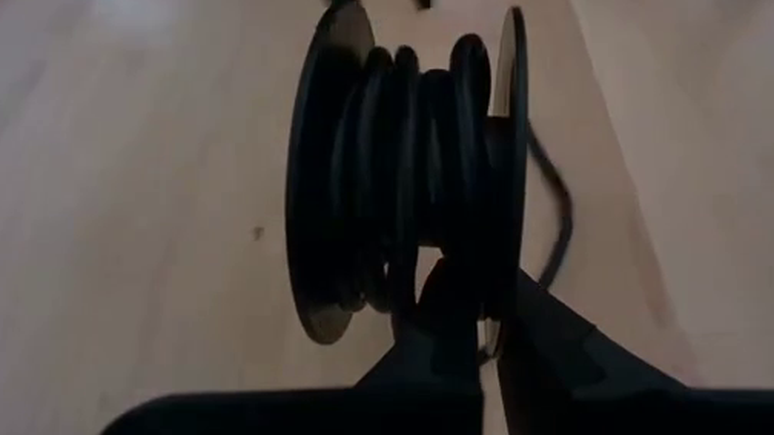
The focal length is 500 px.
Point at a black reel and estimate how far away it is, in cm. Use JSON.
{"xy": [406, 172], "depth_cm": 9.1}
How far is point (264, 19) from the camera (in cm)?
26.1
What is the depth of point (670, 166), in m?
0.206
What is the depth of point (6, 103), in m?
0.217
